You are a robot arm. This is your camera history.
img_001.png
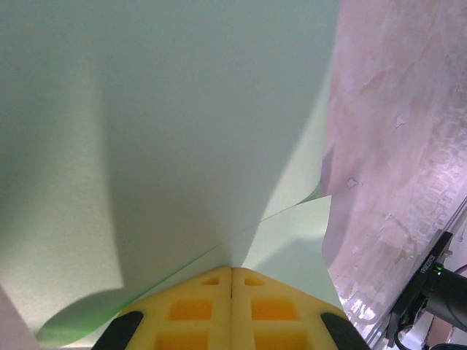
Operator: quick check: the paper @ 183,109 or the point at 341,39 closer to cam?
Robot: the paper @ 183,109
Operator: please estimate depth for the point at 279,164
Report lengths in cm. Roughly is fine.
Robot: around 9 centimeters
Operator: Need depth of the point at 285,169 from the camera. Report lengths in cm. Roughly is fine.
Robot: around 10 centimeters
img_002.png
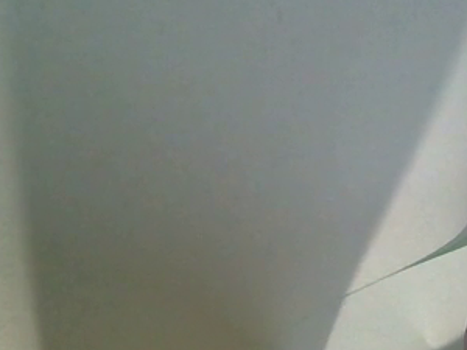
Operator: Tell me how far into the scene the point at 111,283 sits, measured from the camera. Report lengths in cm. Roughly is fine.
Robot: around 7 centimeters
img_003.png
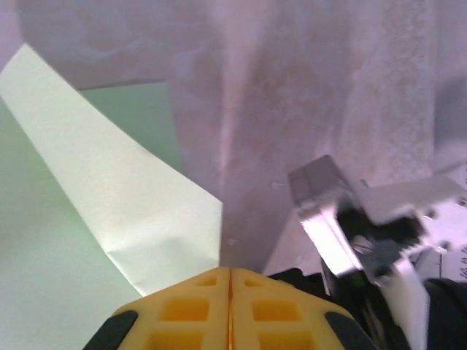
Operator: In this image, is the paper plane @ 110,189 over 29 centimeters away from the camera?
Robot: no
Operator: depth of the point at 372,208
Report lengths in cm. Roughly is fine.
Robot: around 10 centimeters
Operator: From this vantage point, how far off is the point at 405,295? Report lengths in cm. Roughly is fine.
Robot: around 11 centimeters
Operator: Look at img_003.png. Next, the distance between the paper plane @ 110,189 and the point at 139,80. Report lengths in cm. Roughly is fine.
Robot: around 5 centimeters
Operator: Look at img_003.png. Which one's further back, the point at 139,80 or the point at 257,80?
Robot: the point at 257,80
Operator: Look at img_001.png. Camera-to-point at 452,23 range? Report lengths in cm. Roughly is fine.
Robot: around 17 centimeters
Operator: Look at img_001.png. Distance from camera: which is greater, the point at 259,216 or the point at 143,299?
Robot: the point at 259,216
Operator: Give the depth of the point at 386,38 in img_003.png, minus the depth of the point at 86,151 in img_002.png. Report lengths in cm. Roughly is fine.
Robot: 26 centimeters
